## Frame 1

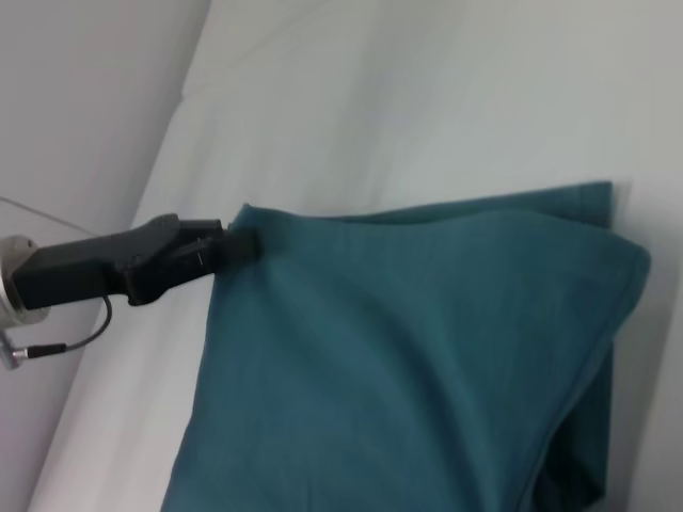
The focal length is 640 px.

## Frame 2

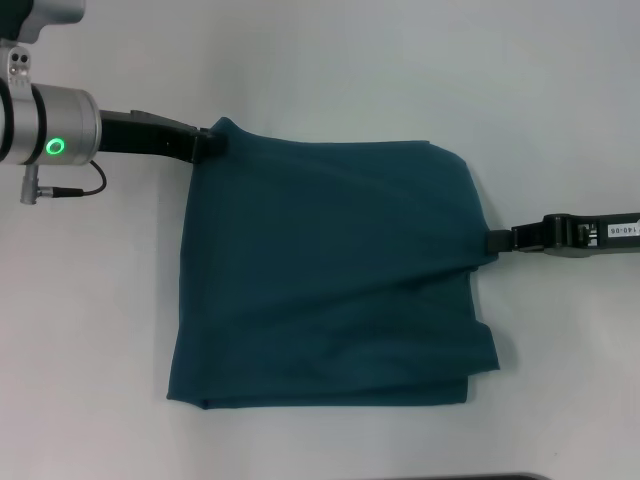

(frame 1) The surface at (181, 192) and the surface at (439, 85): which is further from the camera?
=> The surface at (181, 192), it's more distant.
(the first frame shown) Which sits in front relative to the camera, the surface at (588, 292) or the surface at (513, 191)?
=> The surface at (588, 292) sits closer.
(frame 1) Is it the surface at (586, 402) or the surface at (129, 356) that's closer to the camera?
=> It looks like the surface at (586, 402) is nearer.
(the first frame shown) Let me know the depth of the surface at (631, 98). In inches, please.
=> Roughly 10.4 inches from the viewpoint.
